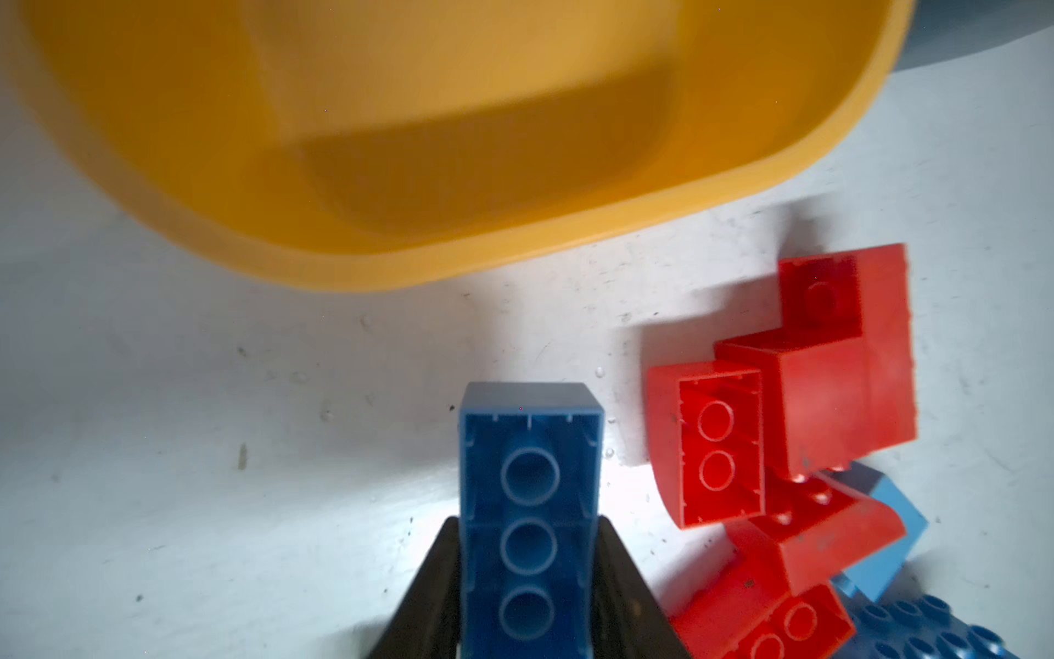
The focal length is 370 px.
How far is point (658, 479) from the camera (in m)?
0.135
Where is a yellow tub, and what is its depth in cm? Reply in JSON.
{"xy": [353, 145], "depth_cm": 11.7}
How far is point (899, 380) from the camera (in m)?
0.124
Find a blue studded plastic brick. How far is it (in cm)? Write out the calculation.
Position in the image: (532, 426)
Endpoints: (460, 520), (597, 522)
Apparent span = √((597 − 460)² + (522 − 520)²) = 137 px
Real span ≈ 2.9 cm
Depth = focal length × real span ÷ apparent span = 370 × 2.9 ÷ 137 = 7.8 cm
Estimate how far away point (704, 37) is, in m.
0.122
